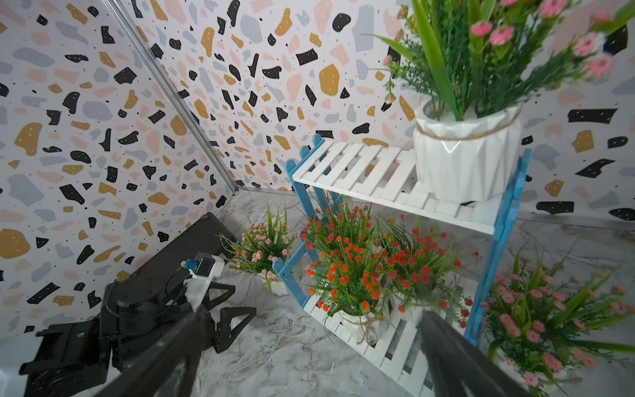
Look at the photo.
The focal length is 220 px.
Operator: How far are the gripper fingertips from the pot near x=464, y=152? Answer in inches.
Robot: The gap from the gripper tips to the pot near x=464, y=152 is around 7.3 inches.
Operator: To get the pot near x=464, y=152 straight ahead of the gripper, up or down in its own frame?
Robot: To aim directly at the pot near x=464, y=152, the end effector must shift, in its own frame, up.
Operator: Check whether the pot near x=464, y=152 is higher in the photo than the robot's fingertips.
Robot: Yes.
